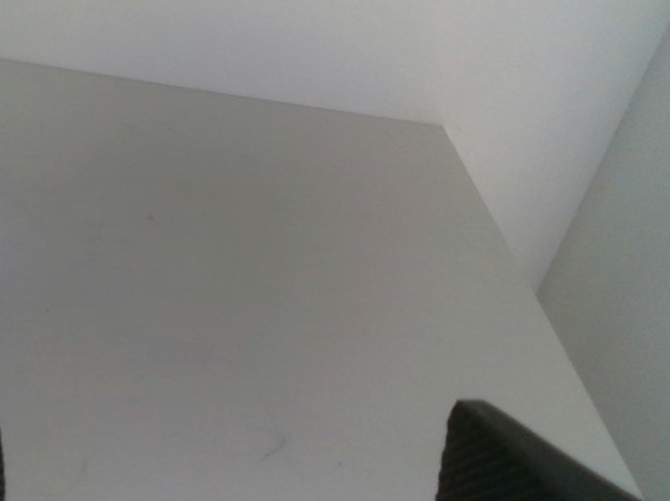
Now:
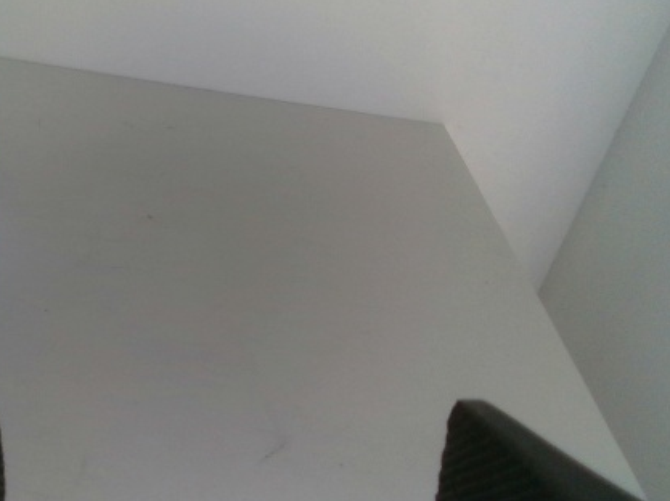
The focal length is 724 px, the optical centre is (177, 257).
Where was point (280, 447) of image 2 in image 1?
[280, 446]
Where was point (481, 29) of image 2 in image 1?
[480, 32]
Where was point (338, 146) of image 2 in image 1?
[338, 148]
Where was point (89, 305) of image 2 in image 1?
[90, 306]
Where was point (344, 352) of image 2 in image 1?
[344, 352]
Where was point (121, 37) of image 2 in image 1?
[122, 39]
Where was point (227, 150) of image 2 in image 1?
[227, 151]
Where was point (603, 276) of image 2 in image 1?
[602, 278]
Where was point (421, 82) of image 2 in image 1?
[421, 84]
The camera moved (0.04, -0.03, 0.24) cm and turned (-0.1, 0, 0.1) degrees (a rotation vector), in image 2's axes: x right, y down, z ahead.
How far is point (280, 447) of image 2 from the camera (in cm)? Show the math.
Same point in image 1: (280, 446)
Lens distortion: small
Without the rotation = (280, 446) rotated by (0.1, 0, -0.1) degrees = (280, 444)
Disparity in y = 444 - 447 = -3 px, too small to triangulate
Depth ≈ 29.9 cm
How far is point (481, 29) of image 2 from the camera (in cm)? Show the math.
Same point in image 1: (480, 32)
Lens distortion: small
Without the rotation = (480, 32) rotated by (0.1, 0, -0.1) degrees = (480, 30)
Disparity in x = 480 - 481 = -1 px, too small to triangulate
Depth ≈ 59.2 cm
